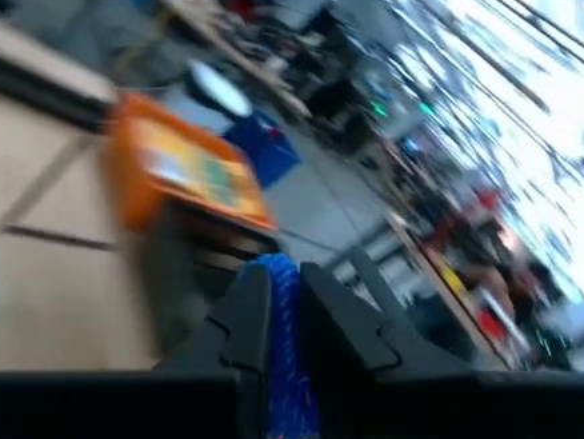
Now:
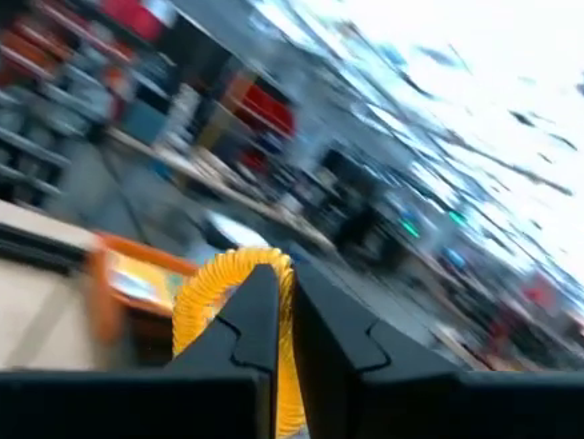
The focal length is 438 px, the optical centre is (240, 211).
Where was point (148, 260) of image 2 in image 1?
[180, 134]
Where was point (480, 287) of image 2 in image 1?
[427, 178]
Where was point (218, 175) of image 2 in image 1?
[204, 16]
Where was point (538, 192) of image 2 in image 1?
[513, 100]
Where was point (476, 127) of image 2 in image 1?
[477, 16]
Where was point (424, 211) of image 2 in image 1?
[397, 95]
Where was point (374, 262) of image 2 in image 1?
[336, 134]
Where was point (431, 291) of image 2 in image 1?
[382, 174]
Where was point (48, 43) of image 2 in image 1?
out of view
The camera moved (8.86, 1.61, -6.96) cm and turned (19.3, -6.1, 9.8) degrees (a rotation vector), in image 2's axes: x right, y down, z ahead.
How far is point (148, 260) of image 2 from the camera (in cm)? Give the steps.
In image 1: (180, 134)
Lens distortion: small
Corrected for the turn = (180, 134) rotated by (-19.3, 6.1, -9.8) degrees = (228, 290)
Parallax in x = 228 - 148 = 80 px
Pixels from centre = 228 - 240 = -12 px
Depth = (focal length * move right - pixels from centre * move ahead) / parallax = (438 * 8.86 - (-12) * (-6.96)) / 80 = (3880.68 - 83.52) / 80 = 3797.16 / 80 = 47.5 cm
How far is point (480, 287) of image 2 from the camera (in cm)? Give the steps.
In image 1: (427, 178)
Lens distortion: small
Corrected for the turn = (427, 178) rotated by (-19.3, 6.1, -9.8) degrees = (494, 291)
Parallax in x = 494 - 480 = 14 px
Pixels from centre = 494 - 240 = 254 px
Depth = (focal length * move right - pixels from centre * move ahead) / parallax = (438 * 8.86 - 254 * (-6.96)) / 14 = (3880.68 - (-1767.84)) / 14 = 5648.52 / 14 = 403.5 cm
